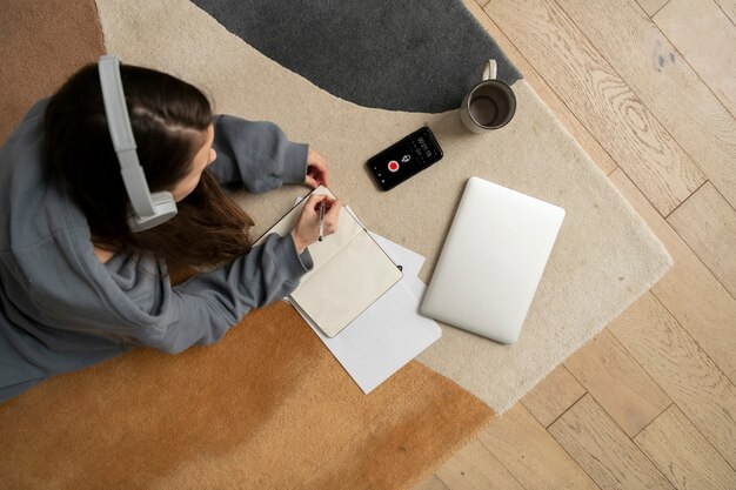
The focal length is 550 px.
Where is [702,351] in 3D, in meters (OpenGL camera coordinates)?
(0.61, -0.19, -1.00)

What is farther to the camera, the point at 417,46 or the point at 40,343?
the point at 417,46

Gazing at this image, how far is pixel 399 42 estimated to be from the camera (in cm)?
97

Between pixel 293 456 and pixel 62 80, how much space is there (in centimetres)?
76

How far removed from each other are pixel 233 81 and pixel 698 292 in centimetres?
92

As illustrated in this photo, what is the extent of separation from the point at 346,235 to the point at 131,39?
0.50 meters

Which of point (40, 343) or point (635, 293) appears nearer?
point (40, 343)

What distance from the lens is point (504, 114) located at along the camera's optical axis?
0.92 metres

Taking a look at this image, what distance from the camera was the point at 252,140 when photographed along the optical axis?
2.85 ft

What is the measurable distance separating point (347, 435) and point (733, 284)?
2.46ft

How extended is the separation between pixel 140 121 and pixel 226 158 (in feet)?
1.07

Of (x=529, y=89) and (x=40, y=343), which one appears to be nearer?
(x=40, y=343)

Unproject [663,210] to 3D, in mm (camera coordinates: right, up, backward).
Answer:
(538, 62, -1001)

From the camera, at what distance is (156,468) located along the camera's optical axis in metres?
0.94

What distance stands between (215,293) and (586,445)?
0.71 meters

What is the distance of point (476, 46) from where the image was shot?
3.18 ft

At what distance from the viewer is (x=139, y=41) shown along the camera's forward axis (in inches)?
37.2

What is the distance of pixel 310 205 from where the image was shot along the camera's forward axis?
0.89 meters

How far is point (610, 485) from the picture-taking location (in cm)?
100

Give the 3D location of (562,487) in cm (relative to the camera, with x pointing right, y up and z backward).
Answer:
(35, -44, -100)

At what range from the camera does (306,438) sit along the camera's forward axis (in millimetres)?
954
